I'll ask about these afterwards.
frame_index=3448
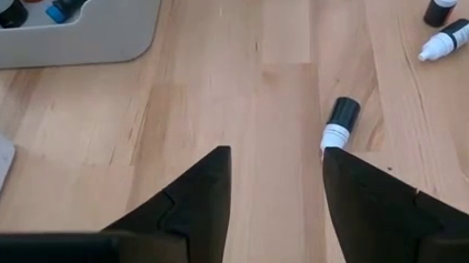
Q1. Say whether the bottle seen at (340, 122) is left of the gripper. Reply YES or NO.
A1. NO

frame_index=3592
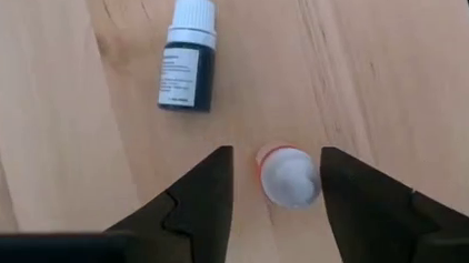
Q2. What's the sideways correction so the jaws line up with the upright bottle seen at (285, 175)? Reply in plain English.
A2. From here, 0.1 cm to the right.

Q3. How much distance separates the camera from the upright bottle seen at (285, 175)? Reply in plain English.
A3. Somewhere near 10.2 cm.

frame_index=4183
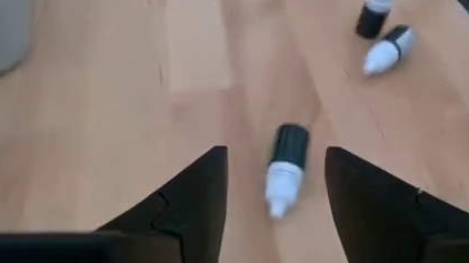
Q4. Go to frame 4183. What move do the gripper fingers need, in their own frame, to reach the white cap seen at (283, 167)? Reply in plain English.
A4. The move is 0.8 cm to the right, 3.5 cm down and 6.0 cm forward.

